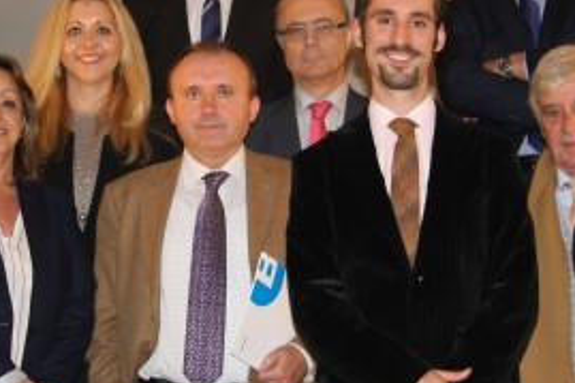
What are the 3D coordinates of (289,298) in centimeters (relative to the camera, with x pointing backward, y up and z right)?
(-343, -25, 0)

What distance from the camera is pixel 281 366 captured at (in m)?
3.50

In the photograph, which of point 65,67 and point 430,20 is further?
point 65,67

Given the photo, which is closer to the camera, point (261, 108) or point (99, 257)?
point (99, 257)

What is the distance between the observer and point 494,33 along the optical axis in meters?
4.81

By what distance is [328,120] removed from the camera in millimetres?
4588

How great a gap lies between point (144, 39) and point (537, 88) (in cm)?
176

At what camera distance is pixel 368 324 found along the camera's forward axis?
10.8 ft

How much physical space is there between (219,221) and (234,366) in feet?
1.24

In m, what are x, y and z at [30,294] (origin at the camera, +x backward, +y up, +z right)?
(-3.86, -0.27, -0.69)

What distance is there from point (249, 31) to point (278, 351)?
76.6 inches

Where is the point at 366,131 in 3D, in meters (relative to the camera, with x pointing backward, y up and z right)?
(-3.52, 0.15, 0.19)

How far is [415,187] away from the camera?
3.47 meters

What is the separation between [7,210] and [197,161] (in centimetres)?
56

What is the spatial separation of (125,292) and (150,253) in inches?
5.1

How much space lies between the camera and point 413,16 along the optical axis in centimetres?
353

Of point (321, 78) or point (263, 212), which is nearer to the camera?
point (263, 212)

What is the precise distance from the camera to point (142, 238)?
3768mm

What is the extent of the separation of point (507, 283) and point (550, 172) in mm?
622

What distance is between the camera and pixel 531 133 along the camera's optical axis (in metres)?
4.54

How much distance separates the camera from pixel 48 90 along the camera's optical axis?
434 cm
